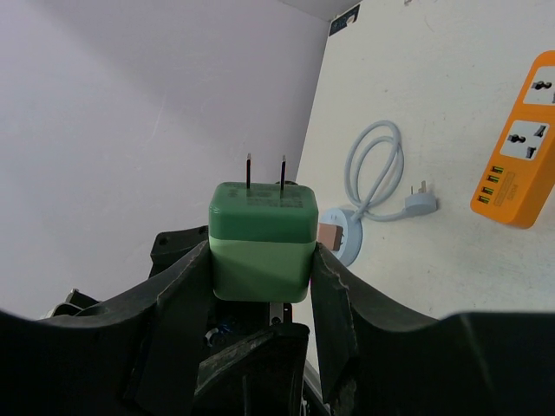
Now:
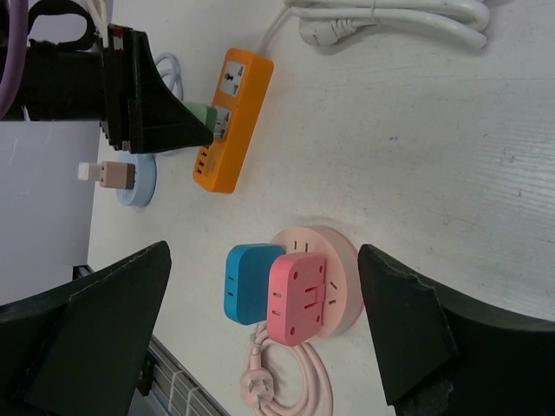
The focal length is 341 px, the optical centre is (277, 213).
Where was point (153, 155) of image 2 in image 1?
[361, 220]
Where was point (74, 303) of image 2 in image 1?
on the gripper
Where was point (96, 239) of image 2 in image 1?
hidden
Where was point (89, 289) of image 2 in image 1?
on the gripper
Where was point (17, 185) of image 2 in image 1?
hidden
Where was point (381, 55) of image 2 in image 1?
out of view
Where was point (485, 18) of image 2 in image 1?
out of view
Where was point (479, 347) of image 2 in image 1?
on the gripper
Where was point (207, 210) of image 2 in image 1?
[434, 288]
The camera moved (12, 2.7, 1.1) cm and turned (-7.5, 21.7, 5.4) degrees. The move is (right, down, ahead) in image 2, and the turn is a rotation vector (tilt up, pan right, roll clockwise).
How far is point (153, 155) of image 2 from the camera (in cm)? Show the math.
Match in image 1: (361, 220)
Lens distortion: small
With the camera's turn undone = (361, 220) rotated by (7.5, -21.7, -5.4) degrees = (228, 173)
Shift in x = 228 - 153 = 75 px
Pixels from centre = 228 - 277 = -49 px
Depth = (focal length * move right - pixels from centre * move ahead) / shift = (341 * 12 - (-49) * 1.1) / 75 = (4092 - (-53.9)) / 75 = 4145.9 / 75 = 55.3 cm
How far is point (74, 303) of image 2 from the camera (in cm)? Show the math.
Match in image 1: it moves with the camera, so can't triangulate
Depth ~ 8.1 cm
